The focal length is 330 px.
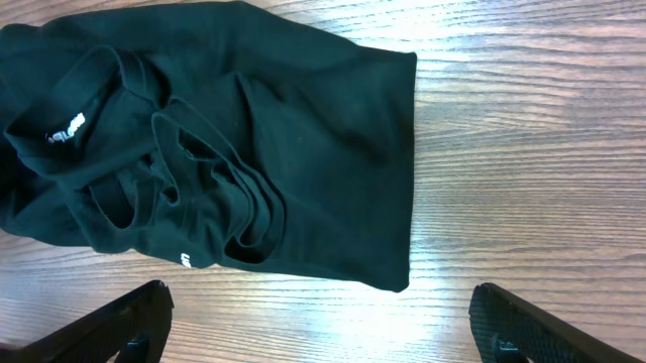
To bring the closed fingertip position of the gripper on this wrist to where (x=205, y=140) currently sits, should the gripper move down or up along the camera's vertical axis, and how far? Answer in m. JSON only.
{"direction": "up", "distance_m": 0.061}

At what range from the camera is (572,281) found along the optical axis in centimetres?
26.0

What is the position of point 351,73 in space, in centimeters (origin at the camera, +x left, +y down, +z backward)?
(-2.4, -8.0, -24.3)

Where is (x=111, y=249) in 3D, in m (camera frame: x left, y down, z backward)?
(0.201, 0.067, -0.314)

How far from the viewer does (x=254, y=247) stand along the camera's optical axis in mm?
278

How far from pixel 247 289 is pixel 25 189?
0.737ft

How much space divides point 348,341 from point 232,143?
228 millimetres

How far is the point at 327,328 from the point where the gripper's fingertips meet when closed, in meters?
0.255

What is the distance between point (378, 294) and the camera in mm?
302

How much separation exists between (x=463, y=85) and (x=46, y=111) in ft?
1.072

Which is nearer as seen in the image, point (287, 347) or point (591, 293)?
point (591, 293)

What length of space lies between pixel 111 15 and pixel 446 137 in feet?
0.969

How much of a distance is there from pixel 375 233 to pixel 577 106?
172 mm

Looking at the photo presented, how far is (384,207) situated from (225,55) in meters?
0.173

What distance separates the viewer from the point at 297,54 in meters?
0.248

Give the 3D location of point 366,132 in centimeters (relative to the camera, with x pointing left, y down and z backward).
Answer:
(-3.6, -3.6, -25.0)

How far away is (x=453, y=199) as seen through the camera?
26.3 cm

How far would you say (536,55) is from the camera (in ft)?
0.735

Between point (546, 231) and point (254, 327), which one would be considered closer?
point (546, 231)

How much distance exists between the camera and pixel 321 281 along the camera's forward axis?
310 mm

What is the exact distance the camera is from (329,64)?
0.808 feet

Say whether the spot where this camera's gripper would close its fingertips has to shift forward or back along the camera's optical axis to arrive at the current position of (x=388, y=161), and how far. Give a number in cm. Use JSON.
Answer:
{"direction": "forward", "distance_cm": 16.1}

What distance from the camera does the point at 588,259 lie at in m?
0.253

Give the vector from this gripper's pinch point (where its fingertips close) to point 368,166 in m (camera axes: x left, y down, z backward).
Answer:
(-0.038, -0.045, -0.159)

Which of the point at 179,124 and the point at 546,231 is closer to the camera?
the point at 179,124

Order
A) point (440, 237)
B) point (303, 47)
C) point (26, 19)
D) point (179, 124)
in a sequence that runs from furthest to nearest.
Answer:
1. point (26, 19)
2. point (440, 237)
3. point (303, 47)
4. point (179, 124)

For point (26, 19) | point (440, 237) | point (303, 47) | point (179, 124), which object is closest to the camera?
point (179, 124)
